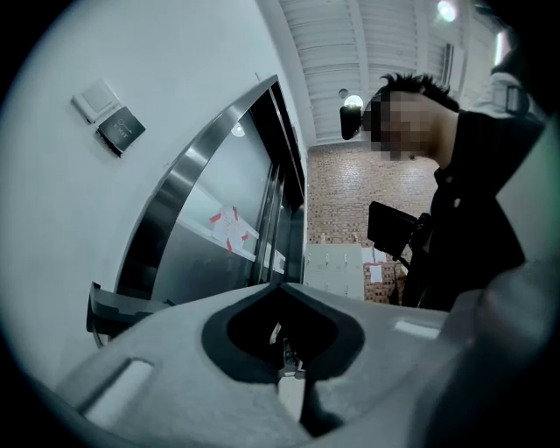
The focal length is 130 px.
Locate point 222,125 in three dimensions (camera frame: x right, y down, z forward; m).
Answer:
(-0.225, -0.372, 0.419)

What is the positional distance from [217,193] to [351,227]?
2468 mm

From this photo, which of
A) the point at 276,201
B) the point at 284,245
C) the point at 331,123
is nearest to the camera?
the point at 276,201

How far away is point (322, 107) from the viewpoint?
11.041ft

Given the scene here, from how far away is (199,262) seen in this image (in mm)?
562

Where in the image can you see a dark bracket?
(113, 307)

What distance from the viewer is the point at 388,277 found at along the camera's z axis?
1.73 metres

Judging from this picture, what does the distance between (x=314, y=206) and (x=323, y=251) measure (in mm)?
1264

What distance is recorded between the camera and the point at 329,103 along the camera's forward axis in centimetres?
323.3

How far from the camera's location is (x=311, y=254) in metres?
2.03

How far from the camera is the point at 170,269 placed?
1.368 feet

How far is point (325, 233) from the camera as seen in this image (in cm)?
254.2

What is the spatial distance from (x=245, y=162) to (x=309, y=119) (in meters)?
3.90

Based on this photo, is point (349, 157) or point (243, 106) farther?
point (349, 157)

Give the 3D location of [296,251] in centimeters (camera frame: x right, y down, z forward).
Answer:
(23.4, 46.6, 200.0)

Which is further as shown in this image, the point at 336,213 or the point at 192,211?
the point at 336,213

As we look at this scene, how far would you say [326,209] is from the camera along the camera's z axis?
2.81 meters

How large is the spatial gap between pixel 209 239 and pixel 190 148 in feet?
1.53
